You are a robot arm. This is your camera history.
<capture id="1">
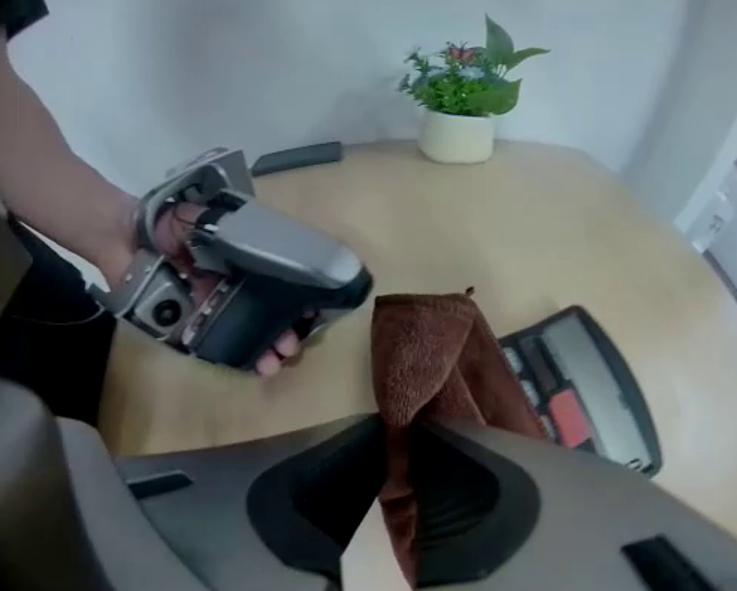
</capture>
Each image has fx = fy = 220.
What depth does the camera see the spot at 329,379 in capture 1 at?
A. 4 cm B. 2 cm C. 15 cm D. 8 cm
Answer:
C
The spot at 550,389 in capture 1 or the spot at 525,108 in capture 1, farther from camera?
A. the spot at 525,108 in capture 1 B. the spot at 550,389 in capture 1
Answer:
A
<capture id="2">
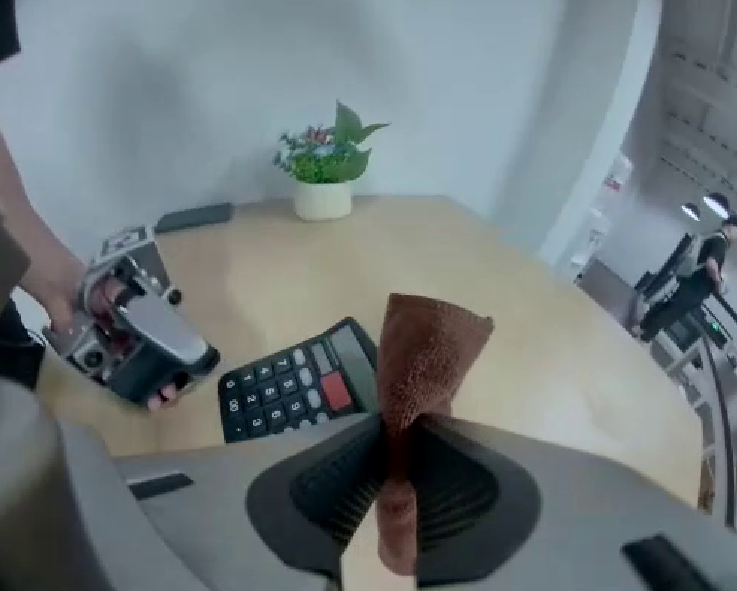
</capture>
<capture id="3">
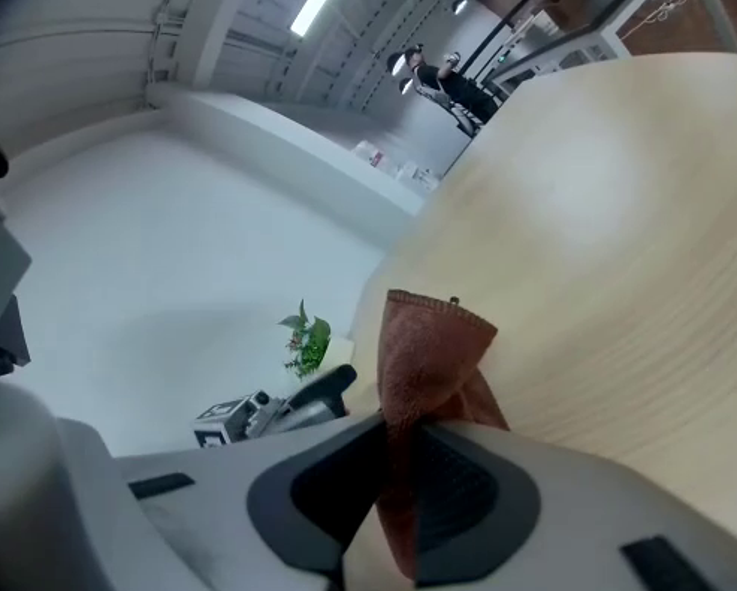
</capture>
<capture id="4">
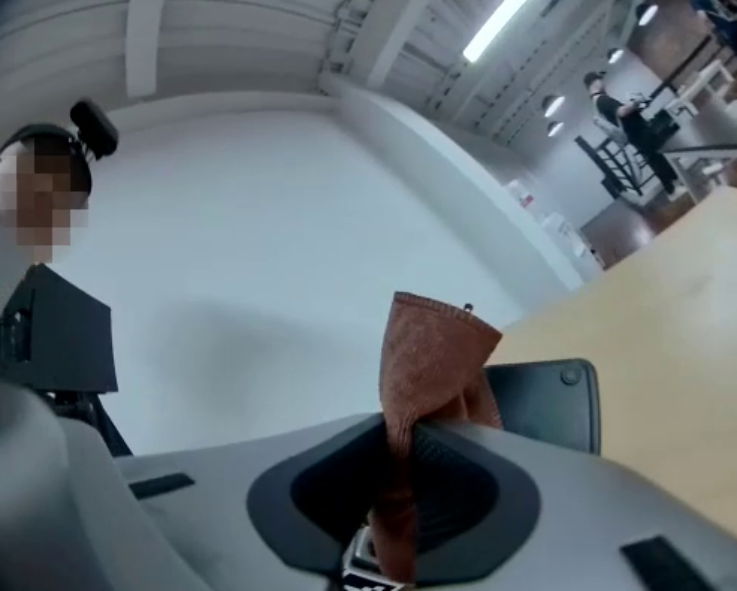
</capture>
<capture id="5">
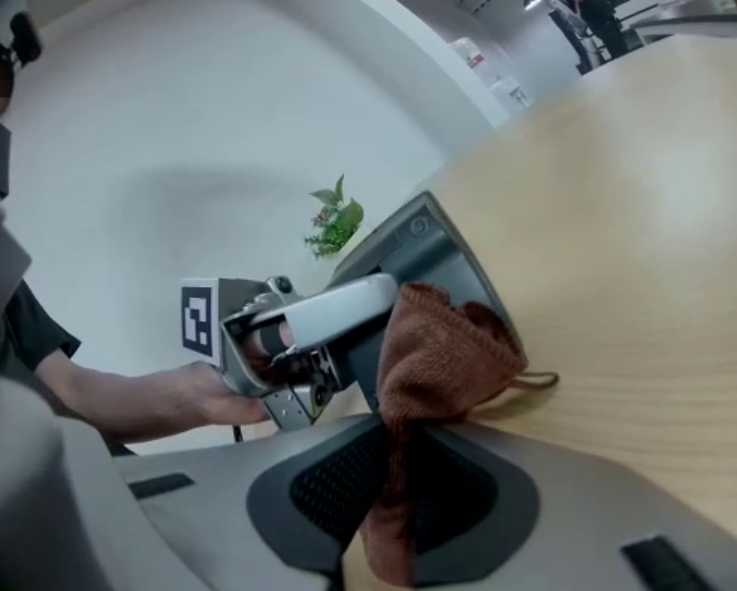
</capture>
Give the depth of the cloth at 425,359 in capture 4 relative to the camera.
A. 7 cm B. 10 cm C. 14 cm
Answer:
B
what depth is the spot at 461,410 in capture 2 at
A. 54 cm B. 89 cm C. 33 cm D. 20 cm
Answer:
D
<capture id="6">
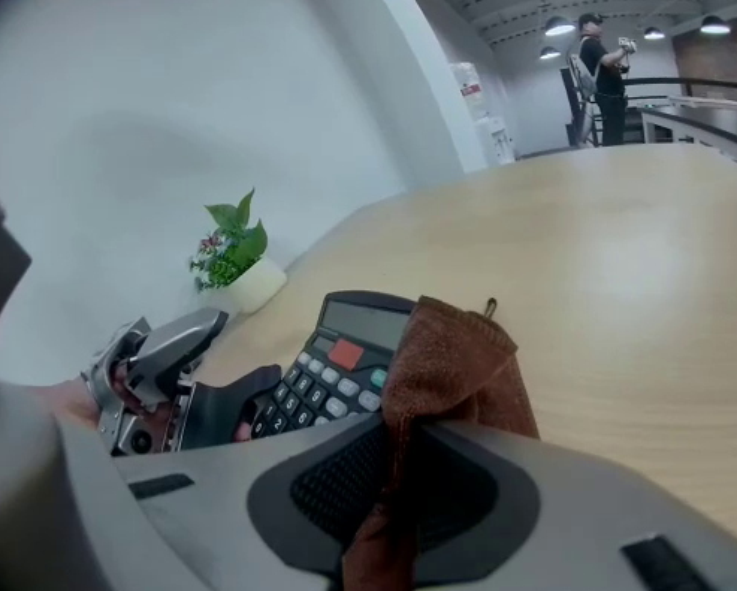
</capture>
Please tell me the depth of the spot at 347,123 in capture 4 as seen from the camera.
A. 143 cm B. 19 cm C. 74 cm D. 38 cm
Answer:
A
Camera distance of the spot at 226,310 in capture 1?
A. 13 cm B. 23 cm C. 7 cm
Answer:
A
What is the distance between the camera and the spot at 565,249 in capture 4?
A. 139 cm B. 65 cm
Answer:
A
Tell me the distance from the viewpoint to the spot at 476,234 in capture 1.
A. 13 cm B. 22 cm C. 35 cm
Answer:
B
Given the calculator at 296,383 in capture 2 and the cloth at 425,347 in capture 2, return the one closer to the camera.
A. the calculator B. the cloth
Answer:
B
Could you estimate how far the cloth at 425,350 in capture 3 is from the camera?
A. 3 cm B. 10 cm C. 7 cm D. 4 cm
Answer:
B
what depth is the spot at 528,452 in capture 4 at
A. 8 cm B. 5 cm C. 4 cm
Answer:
B
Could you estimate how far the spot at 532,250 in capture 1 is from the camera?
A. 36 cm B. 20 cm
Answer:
B
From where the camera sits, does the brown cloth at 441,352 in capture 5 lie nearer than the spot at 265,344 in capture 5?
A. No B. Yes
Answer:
B
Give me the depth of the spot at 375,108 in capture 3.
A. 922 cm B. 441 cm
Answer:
B
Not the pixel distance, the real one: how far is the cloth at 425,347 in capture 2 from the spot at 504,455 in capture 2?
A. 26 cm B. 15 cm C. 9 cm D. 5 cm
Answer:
D
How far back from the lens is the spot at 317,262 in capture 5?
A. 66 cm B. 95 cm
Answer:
A
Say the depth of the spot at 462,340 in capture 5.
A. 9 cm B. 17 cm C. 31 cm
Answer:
A
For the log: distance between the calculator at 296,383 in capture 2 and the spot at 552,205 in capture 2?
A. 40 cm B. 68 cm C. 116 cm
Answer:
C
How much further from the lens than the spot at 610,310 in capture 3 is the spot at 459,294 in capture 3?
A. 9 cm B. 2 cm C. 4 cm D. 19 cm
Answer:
D
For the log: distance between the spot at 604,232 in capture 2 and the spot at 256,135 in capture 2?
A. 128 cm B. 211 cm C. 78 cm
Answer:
B
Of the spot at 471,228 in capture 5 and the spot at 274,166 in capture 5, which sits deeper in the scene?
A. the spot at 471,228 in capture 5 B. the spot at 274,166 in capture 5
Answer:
B
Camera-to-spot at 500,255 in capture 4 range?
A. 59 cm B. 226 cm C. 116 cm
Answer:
C
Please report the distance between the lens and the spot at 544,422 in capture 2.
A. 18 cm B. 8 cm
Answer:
A
